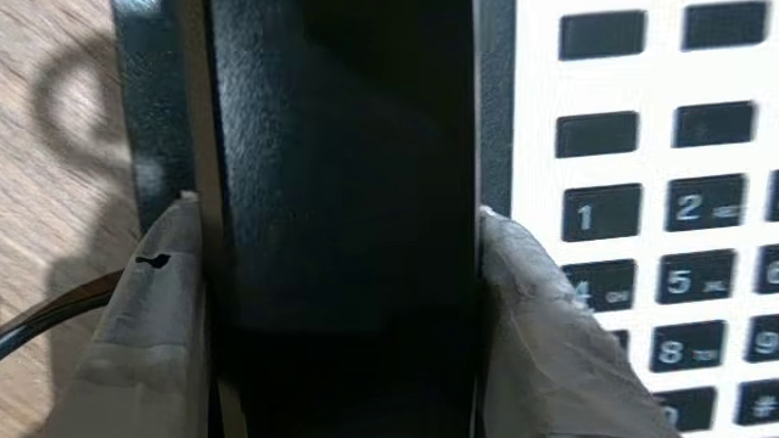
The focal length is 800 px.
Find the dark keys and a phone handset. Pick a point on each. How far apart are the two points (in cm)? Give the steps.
Dark keys: at (707, 207), depth ≈ 15.6 cm
Phone handset: at (335, 96), depth ≈ 11.0 cm
Offset across the image ≈ 7.8 cm
Depth offset = 15.6 - 11.0 = 4.6 cm
Straight-line distance = √(offset across the image² + depth offset²) = √(7.8² + 4.6²) = 9.1 cm
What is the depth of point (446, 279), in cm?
12.0
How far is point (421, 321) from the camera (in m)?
0.121
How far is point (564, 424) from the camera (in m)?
0.096
